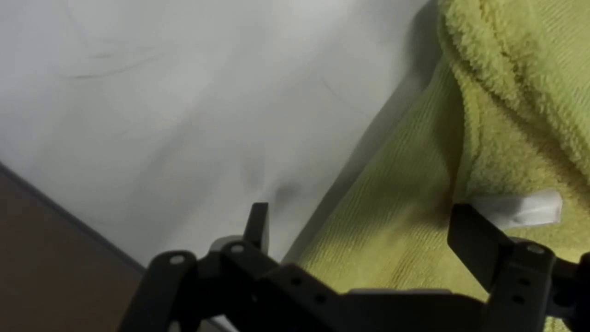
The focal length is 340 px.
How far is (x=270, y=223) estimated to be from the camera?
19.2 centimetres

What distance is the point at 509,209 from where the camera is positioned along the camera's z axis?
0.16 m

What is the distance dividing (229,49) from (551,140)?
15.7 centimetres

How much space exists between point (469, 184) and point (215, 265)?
0.12 metres

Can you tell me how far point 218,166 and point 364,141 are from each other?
8.0cm

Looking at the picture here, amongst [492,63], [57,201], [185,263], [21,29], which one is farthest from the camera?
[57,201]

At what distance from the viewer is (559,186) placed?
16.1cm

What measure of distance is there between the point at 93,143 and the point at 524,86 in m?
0.21

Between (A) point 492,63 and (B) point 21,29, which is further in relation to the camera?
(B) point 21,29

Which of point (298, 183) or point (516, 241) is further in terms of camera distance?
point (298, 183)

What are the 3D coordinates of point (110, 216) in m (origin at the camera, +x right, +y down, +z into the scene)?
(-0.107, 0.028, 0.193)

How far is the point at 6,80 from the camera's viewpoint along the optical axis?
0.17 metres

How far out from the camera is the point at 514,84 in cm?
15.0

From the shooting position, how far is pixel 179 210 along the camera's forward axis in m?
0.19

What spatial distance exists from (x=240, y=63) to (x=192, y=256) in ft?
0.33

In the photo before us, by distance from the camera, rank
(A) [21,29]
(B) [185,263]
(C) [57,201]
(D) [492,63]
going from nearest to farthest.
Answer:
(B) [185,263] → (D) [492,63] → (A) [21,29] → (C) [57,201]

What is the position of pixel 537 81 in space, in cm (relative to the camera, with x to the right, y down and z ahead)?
(10.3, -3.7, 14.5)

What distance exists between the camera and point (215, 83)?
6.80 inches

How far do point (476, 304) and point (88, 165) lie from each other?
19.2cm

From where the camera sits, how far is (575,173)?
158mm

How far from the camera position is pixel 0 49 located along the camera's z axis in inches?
6.66

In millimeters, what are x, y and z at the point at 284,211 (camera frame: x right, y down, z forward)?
(-7, 25, 190)
